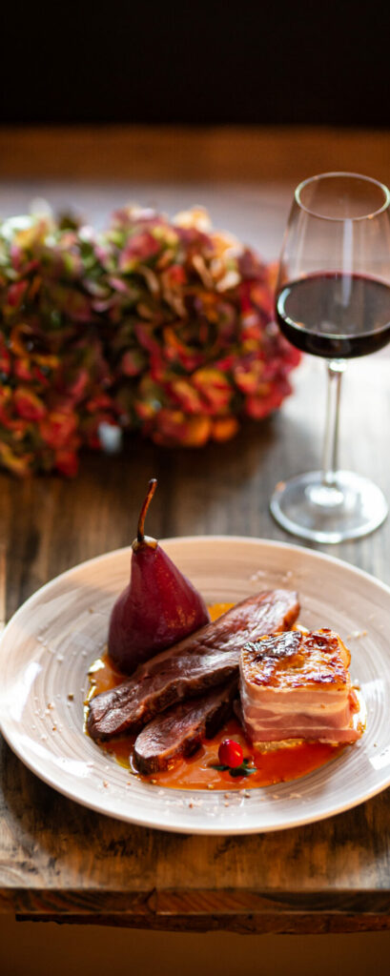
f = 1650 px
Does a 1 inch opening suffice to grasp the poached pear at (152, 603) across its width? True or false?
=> false
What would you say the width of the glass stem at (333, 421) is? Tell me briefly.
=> 0.3 inches
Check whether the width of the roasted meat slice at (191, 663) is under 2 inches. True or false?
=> true
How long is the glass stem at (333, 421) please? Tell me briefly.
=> I'd guess 3.4 inches.
